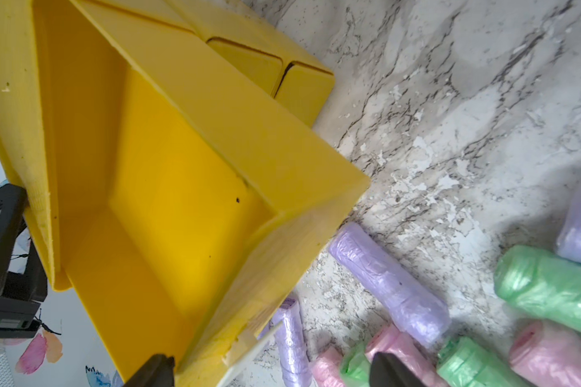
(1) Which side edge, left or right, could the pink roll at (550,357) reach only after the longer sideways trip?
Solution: left
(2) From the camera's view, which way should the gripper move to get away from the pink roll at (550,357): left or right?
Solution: left
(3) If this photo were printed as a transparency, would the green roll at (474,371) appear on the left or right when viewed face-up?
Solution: right
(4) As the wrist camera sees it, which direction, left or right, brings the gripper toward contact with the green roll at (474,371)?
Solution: right
